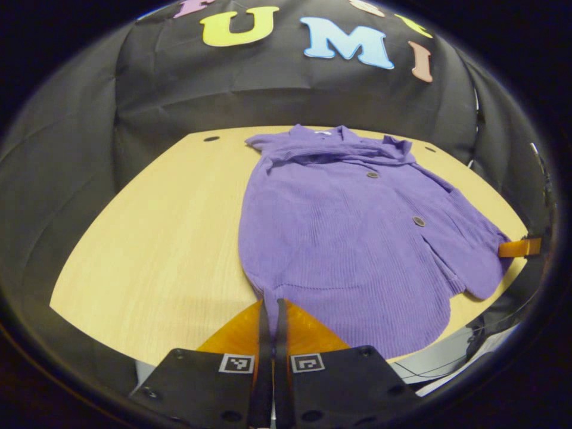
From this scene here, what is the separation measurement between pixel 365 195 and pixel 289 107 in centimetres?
61.0

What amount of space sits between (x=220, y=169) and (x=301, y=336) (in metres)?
0.395

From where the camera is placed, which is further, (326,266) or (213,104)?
(213,104)

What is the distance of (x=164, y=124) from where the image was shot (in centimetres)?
68.7

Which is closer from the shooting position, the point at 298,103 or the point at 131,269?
the point at 131,269

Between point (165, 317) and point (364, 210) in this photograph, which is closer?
point (165, 317)

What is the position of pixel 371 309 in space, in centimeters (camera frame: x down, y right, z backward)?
(10.5, 8.7, -15.3)

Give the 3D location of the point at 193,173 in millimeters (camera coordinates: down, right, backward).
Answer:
(-109, -209, -388)

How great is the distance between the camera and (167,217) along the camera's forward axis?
0.874ft

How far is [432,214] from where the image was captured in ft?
0.880

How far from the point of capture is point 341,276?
0.617 feet

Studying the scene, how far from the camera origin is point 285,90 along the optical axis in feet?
2.045

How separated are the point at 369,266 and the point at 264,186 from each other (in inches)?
8.54

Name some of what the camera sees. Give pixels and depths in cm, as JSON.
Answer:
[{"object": "wooden table", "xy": [159, 238], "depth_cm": 22.9}, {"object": "purple cardigan", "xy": [350, 226], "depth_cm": 24.8}]

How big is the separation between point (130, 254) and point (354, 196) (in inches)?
14.43

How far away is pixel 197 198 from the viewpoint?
1.014 ft

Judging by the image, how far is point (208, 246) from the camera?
0.734 ft

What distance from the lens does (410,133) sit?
74.9 centimetres
